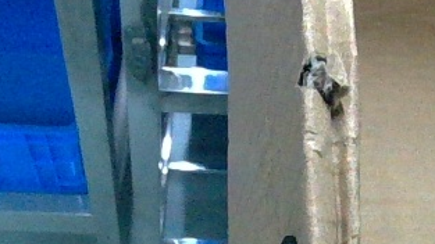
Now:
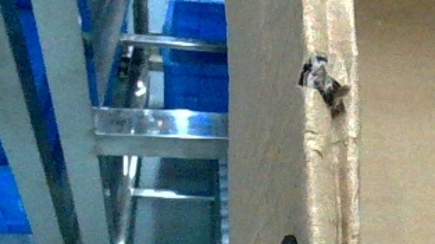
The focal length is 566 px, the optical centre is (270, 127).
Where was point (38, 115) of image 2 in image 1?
[107, 72]
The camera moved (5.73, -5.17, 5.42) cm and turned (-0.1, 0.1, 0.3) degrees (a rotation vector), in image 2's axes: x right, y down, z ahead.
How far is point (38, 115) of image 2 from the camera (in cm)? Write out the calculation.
Match in image 1: (107, 72)
Lens distortion: small
With the camera's turn undone = (107, 72) rotated by (0.1, -0.1, -0.3) degrees = (106, 72)
Disparity in x = 106 - 38 = 68 px
Pixels from centre = 106 - 270 = -164 px
Depth = (focal length * move right - pixels from centre * move ahead) / disparity = (566 * 5.73 - (-164) * 5.42) / 68 = (3243.18 - (-888.88)) / 68 = 4132.06 / 68 = 60.8 cm
